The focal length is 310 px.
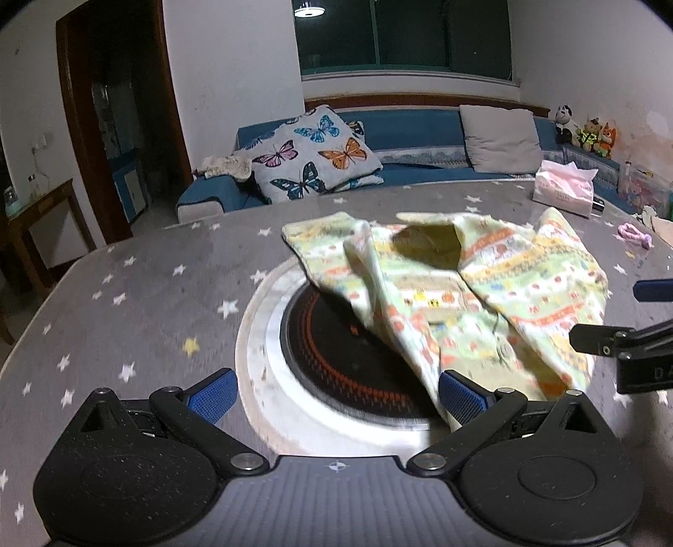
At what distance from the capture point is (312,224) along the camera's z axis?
0.434 meters

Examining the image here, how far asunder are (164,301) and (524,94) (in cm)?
325.8

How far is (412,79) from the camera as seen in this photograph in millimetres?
2013

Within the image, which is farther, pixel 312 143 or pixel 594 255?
pixel 312 143

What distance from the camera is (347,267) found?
358 millimetres

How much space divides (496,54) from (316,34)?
67.18 inches

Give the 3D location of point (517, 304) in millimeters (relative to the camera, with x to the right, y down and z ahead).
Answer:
(177, 8, 274)

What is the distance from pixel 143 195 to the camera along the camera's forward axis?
109.87 inches

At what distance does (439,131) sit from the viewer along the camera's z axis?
170.7 cm

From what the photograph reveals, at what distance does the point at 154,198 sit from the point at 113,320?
3.416 meters

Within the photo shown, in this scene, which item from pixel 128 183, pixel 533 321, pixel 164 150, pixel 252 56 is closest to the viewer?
pixel 533 321

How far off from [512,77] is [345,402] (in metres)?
3.397

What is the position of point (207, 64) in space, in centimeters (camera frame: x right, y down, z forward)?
(-78.7, -138.6, 137.7)

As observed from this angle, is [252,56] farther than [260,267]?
Yes

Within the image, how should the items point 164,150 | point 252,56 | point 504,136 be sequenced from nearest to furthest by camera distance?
point 252,56
point 504,136
point 164,150

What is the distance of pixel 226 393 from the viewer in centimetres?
12.8

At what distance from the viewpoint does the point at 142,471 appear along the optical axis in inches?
1.93

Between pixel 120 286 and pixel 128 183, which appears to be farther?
pixel 128 183

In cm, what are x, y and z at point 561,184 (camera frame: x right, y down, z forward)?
(40.8, -20.5, 44.1)

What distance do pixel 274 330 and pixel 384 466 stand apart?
0.245 metres

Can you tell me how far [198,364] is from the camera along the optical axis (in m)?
0.262

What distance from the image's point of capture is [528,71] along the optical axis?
6.294ft

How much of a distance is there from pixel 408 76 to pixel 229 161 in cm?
163.5
